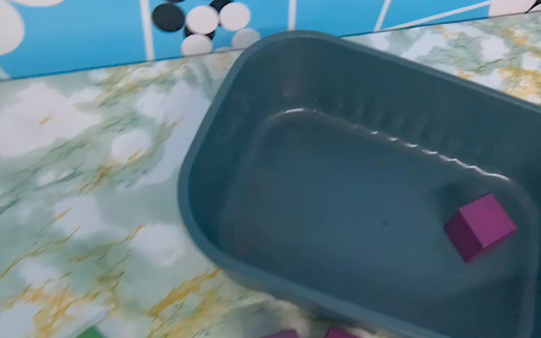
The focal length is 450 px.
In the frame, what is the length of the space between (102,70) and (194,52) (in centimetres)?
7.3

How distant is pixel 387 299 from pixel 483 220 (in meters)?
0.078

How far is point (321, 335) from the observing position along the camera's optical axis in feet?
0.873

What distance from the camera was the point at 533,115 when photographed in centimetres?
27.8

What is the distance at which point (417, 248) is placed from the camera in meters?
0.294

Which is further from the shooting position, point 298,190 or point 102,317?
point 298,190

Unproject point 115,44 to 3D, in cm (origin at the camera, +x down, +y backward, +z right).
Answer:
(-8.8, -37.1, -11.6)

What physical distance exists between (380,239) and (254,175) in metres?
0.097

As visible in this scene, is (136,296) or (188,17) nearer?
(136,296)

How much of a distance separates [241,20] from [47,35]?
5.58 inches

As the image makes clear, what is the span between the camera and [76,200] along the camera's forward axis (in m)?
0.311

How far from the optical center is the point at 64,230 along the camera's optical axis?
30.0 centimetres

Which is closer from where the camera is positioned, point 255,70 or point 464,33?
point 255,70

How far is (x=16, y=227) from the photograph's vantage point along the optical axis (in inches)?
11.83

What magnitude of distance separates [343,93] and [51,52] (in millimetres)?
221

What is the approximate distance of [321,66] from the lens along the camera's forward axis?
0.314 meters

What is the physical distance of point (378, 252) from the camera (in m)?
0.292

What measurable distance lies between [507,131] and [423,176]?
0.064m

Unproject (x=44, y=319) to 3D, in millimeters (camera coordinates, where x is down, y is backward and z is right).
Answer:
(83, -272, -129)

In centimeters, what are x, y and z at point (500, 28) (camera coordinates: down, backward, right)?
(-12.3, -41.2, 22.0)

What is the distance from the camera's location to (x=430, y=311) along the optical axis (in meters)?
0.272

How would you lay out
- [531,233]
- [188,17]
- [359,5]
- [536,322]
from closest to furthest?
[536,322] < [531,233] < [188,17] < [359,5]

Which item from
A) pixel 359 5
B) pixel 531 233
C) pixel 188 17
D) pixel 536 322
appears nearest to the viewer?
pixel 536 322
